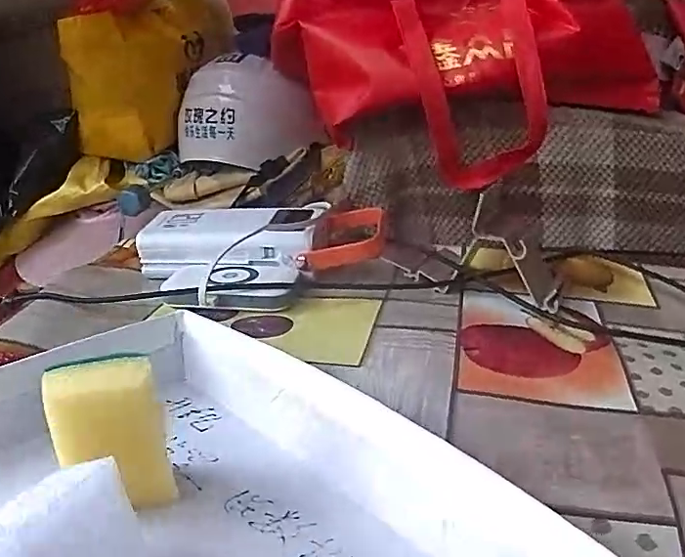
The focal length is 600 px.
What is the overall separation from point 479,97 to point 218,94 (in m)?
0.35

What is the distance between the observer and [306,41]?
631 millimetres

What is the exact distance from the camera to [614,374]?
0.33 m

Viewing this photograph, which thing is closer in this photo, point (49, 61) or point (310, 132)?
point (310, 132)

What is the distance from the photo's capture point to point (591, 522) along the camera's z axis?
21.7cm

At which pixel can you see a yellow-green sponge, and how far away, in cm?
(107, 431), 19.5 cm

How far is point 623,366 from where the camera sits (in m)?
0.34

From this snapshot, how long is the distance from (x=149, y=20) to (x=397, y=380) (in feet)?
2.20

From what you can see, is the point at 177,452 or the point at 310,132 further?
the point at 310,132

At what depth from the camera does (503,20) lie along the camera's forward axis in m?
0.56

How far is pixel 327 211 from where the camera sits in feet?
1.62

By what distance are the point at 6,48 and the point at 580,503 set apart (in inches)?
46.34

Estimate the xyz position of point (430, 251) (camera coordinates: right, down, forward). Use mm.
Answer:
(66, -21, 448)

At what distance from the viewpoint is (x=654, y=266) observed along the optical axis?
1.604 feet

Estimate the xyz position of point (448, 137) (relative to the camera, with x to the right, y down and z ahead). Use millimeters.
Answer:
(111, -144, 598)

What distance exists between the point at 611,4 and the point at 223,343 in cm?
56.8

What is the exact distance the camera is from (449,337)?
1.217ft

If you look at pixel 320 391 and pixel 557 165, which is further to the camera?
pixel 557 165
